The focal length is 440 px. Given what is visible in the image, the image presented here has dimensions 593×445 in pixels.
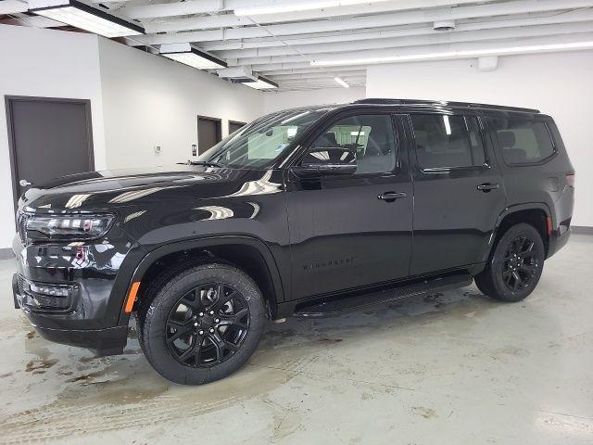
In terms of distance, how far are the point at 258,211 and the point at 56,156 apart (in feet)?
16.5

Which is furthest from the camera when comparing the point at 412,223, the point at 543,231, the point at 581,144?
the point at 581,144

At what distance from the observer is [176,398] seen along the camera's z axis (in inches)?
97.0

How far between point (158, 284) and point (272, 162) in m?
0.97

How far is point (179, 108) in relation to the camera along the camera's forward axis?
871 centimetres

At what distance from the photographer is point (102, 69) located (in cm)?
645

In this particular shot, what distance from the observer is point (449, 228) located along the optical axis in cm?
330

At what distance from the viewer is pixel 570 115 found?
741cm

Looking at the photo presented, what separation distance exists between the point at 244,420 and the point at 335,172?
145cm

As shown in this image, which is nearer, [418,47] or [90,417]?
[90,417]

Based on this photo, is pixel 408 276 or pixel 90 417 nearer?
pixel 90 417

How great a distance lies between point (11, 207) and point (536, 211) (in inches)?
249

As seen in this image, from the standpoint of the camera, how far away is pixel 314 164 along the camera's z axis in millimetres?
2627

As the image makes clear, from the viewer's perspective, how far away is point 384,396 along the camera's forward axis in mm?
2473

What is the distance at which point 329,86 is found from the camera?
12.5 m

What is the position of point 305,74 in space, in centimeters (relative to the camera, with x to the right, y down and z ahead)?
(21, -352, 1054)

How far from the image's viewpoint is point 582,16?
5922 mm

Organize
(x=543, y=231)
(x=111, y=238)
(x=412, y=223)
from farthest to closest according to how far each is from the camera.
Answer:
(x=543, y=231), (x=412, y=223), (x=111, y=238)

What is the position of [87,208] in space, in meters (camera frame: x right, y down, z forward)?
(-1.02, -0.07, 2.16)

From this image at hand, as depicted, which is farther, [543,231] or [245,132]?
[543,231]

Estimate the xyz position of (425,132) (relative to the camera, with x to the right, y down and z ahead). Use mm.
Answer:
(946, -661, 3240)

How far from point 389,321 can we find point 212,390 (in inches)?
64.1

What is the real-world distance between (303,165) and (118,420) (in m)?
1.71
